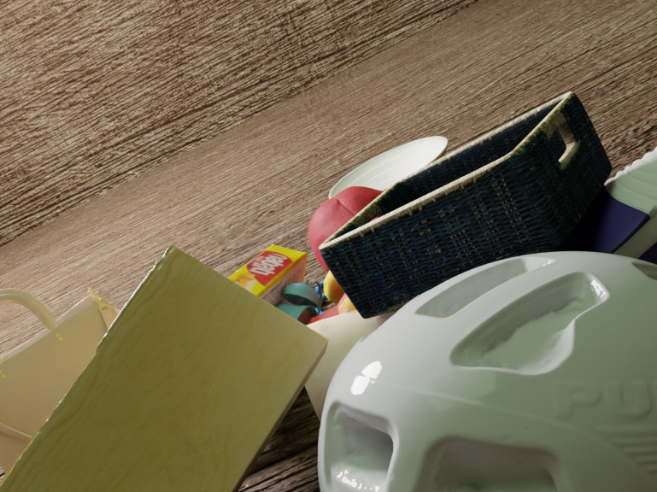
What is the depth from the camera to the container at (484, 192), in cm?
59.6
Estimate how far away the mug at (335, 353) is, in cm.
65.6
